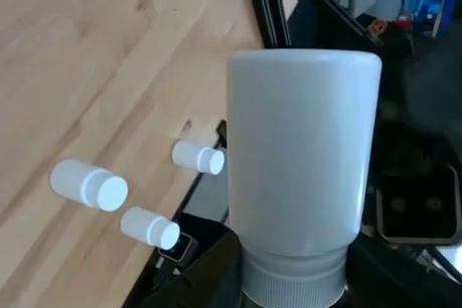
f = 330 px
**In this image, how far are the gripper's fingertips from the white pill bottle at column 299, row 171? Reply in plain English.**
My estimate: 3.7 cm.

